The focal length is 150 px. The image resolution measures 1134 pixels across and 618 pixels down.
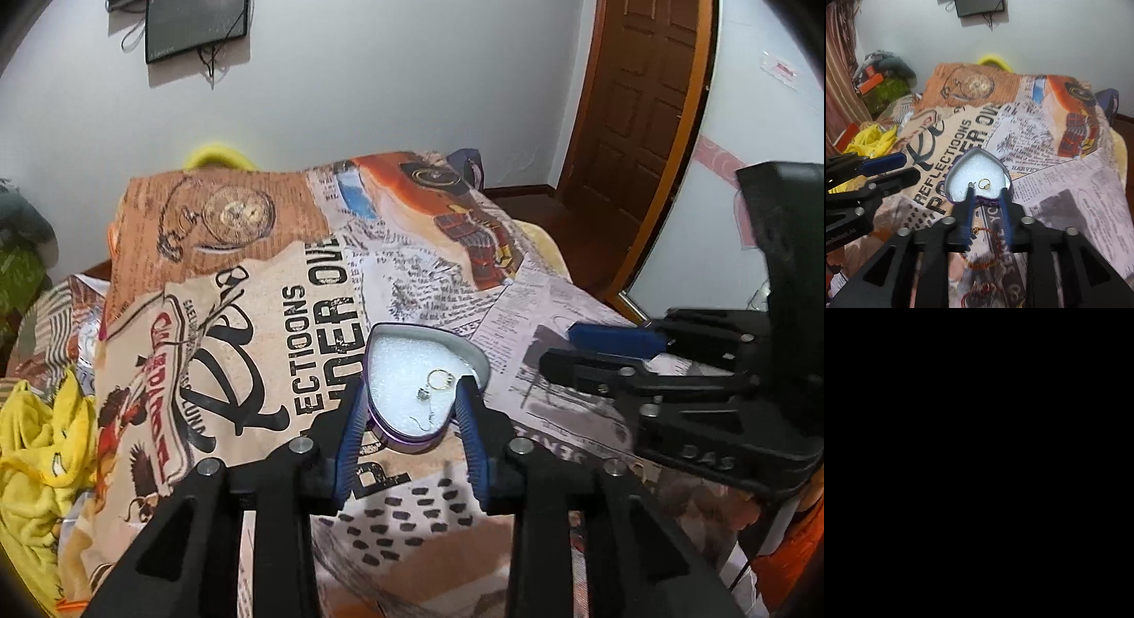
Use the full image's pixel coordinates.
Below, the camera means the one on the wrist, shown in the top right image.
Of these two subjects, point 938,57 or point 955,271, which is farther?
point 938,57

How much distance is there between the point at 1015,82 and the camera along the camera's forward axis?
23.58 inches

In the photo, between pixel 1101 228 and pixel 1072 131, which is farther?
pixel 1072 131

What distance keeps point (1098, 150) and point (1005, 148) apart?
219 mm

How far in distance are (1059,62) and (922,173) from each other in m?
1.346

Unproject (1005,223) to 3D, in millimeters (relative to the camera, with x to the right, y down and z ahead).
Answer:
(15, 41, 79)

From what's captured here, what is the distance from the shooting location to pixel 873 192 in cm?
8.8

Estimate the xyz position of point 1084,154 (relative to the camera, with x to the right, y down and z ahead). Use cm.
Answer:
(22.4, 0.0, 25.7)

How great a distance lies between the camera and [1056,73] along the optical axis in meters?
1.047

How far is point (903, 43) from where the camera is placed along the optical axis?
1091 millimetres

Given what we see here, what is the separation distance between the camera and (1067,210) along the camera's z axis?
174 millimetres

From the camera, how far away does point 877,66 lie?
1024 mm

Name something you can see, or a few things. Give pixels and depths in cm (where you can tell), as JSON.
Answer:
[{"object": "printed blanket", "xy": [1073, 189], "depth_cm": 19.3}, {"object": "purple heart-shaped tin", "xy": [952, 176], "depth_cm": 23.1}, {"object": "gold ring", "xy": [985, 183]}, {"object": "silver hook earring", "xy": [971, 184]}]

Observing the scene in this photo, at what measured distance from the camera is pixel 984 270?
14.2 cm

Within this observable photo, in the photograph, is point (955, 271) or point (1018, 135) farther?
point (1018, 135)

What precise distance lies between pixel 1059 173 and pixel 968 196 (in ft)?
0.613

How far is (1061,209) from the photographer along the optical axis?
0.179 m

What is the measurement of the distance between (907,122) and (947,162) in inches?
15.98
